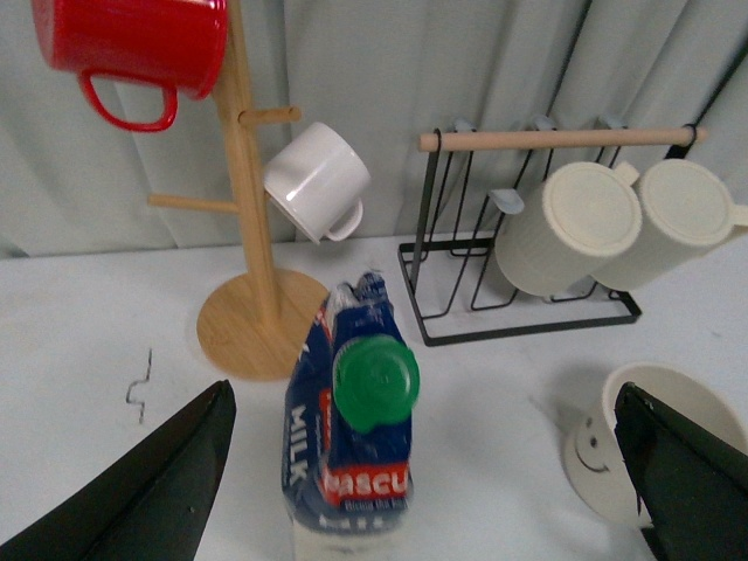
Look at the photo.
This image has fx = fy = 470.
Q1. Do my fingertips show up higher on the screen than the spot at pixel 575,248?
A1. No.

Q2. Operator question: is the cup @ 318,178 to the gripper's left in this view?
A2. Yes.

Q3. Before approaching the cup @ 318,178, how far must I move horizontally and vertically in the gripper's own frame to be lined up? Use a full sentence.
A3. In the gripper's frame, pointing the fingers straight at the cup @ 318,178 calls for a shift of 1.9 in to the left and 1.1 in down.

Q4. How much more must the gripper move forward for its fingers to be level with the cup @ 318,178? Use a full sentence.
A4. Along where the gripper points, the separation between its tips and the cup @ 318,178 is 9.8 in.

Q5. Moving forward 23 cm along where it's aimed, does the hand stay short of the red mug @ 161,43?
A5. No.

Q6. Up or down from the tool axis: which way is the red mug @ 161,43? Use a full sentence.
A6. In the gripper frame, the vertical direction toward the red mug @ 161,43 is up.

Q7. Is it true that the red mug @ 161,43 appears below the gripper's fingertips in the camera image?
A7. No.

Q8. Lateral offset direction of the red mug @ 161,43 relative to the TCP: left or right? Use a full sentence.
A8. In the photo, the red mug @ 161,43 is found to the left of the gripper.

